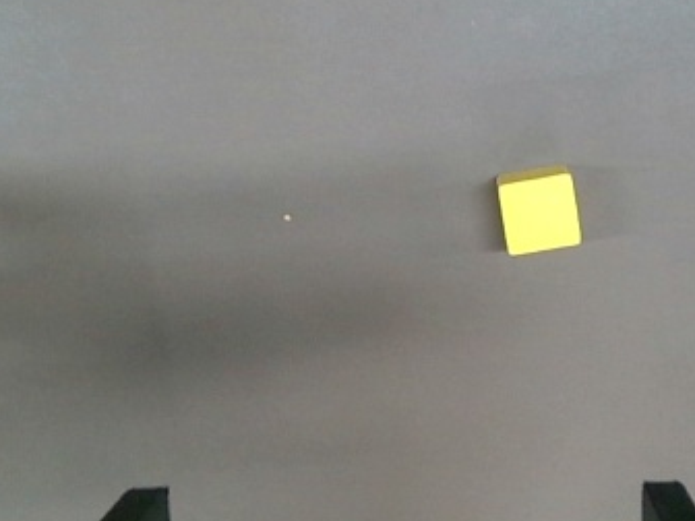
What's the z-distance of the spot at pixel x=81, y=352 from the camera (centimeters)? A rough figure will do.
The spot at pixel x=81, y=352 sits about 66 centimeters away.
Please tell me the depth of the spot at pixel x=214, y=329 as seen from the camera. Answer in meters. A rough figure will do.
About 0.63 meters from the camera.
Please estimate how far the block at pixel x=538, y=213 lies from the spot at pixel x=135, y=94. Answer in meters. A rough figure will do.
It's about 0.30 meters.
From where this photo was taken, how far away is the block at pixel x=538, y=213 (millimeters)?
Roughly 525 millimeters.
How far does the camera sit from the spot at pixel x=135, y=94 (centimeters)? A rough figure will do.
The depth is 60 centimeters.
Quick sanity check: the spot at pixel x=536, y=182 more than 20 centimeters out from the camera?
yes
